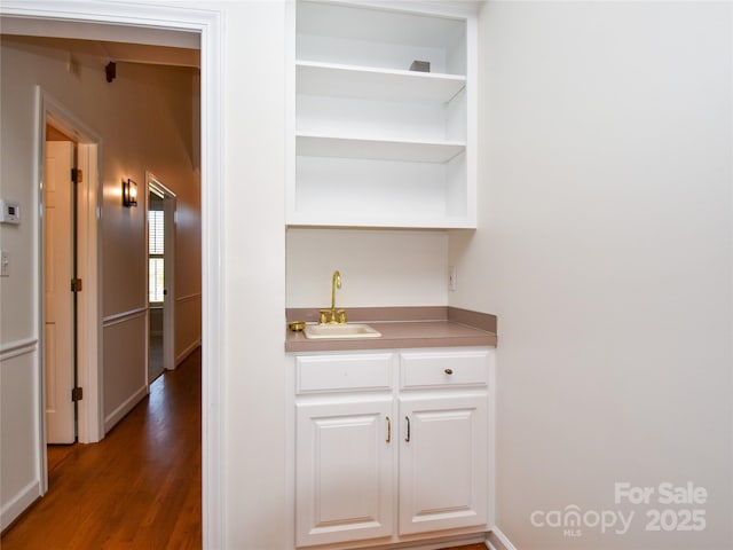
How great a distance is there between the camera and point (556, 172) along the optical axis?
1365mm

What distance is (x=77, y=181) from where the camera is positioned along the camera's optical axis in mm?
2750

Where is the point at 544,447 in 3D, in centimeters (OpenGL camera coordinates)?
(63, -61, -144)

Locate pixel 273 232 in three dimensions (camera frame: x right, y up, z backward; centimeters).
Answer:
(-36, 16, -156)

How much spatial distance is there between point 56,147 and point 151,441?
81.8 inches

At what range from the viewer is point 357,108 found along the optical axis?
211 centimetres

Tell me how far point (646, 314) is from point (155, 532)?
2.12 metres

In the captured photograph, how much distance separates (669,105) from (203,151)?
1441 mm

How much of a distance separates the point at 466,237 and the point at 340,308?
2.42 ft

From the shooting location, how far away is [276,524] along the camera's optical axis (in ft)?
5.13

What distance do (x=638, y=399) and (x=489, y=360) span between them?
691mm

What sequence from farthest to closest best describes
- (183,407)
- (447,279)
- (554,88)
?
(183,407), (447,279), (554,88)

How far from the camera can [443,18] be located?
191cm

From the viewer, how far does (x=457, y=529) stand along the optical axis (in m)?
1.71

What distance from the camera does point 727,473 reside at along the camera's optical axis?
2.83ft

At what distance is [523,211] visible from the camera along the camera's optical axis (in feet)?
5.06

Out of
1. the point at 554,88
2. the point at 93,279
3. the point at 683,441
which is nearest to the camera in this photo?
the point at 683,441

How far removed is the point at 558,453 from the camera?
137 centimetres

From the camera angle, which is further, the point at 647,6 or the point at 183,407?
the point at 183,407

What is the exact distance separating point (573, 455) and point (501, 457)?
0.45 metres

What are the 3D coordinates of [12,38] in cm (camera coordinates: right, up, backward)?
(-166, 111, -191)

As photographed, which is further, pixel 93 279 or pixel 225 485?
pixel 93 279

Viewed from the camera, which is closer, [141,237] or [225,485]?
[225,485]
